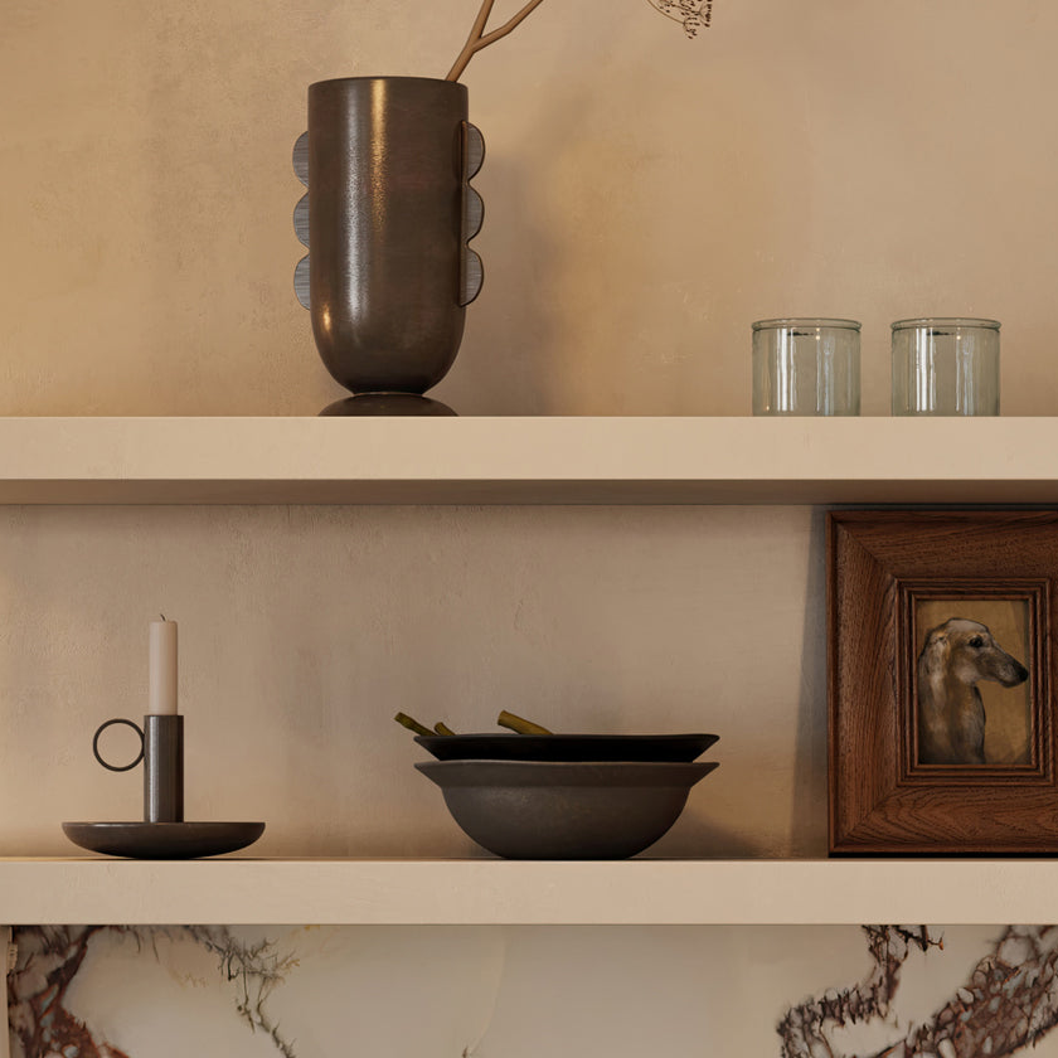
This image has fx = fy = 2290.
What's the camera's distance to the bronze metal vase at (x=386, y=234)? Answer in a sentence.

That's 176 cm.

How far apart are the ceramic bowl at (x=563, y=805) and the framed dog portrait at (x=971, y=680) in real space, point to point? Answer in a sentence.

The distance is about 39 cm.

What depth does the camera see the ceramic bowl at (x=563, y=805) at? Tell me briefly.

Somewhere near 171 cm.

Estimate the distance from the camera to the framed dog portrait at (x=971, y=680). Tell me briefly.

185 cm, roughly.

